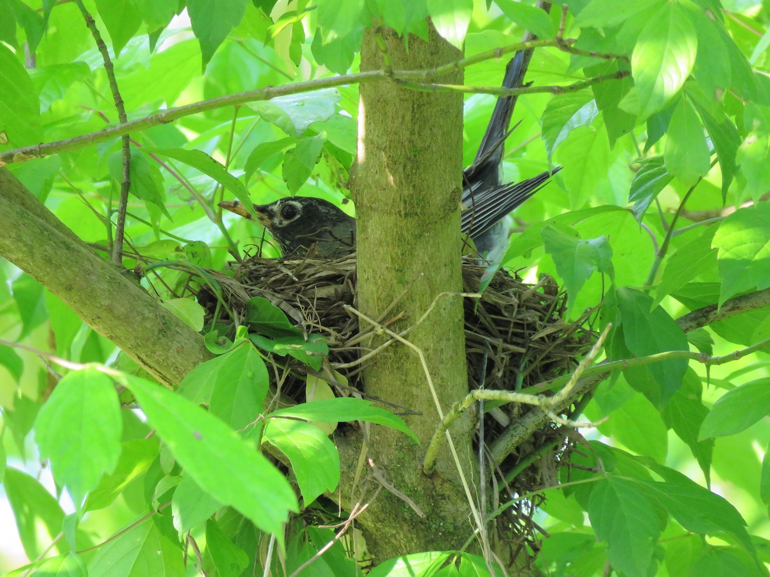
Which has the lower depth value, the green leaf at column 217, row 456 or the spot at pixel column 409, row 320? green leaf at column 217, row 456
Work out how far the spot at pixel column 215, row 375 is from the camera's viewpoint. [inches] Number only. 26.4
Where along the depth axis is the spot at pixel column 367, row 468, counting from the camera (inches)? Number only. 29.9
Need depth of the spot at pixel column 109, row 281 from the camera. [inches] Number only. 27.3
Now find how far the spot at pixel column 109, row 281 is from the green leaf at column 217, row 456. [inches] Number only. 8.3
